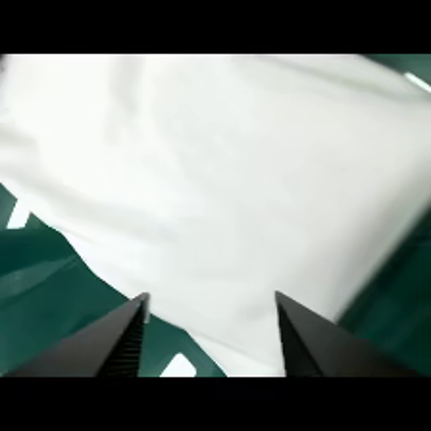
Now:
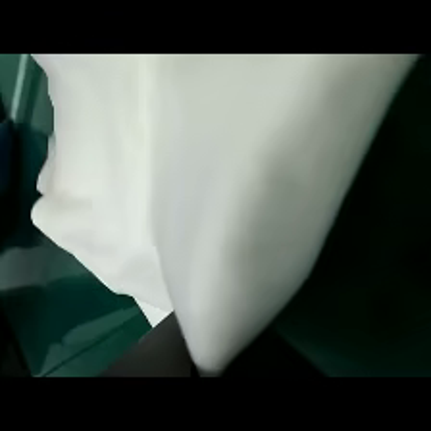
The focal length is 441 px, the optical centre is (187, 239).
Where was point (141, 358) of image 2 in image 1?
on the gripper
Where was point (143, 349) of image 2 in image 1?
on the gripper
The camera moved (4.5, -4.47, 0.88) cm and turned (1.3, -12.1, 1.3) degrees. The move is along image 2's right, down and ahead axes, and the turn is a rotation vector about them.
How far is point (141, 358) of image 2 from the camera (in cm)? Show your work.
In image 1: it moves with the camera, so can't triangulate
Depth by eye ~ 11.1 cm
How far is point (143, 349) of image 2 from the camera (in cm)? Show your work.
In image 1: it moves with the camera, so can't triangulate
Depth by eye ~ 11.6 cm
